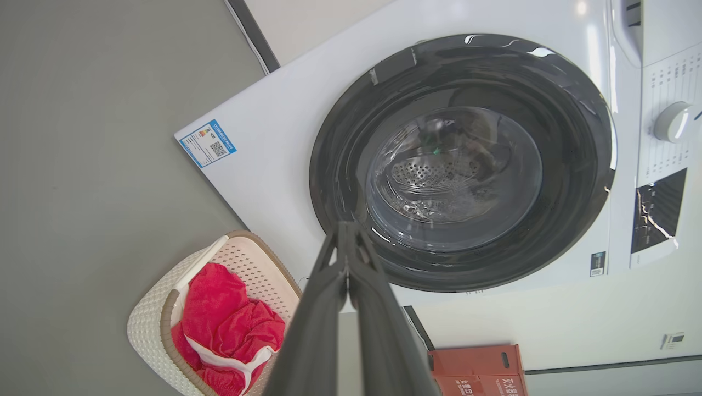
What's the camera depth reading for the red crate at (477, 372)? Depth: 174.5 centimetres.
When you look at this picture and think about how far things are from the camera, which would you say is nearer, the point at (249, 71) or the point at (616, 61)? I'd say the point at (616, 61).
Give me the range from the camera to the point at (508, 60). The depth is 35.4 centimetres.
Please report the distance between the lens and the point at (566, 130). 39.6 centimetres from the camera.
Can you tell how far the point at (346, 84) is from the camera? Somewhere near 43.8 centimetres.
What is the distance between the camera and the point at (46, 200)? Roughly 38.2 centimetres from the viewpoint.
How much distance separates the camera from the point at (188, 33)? I'd say 74.6 centimetres.
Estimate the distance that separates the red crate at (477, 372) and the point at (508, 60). My estimate is 197.3 centimetres.
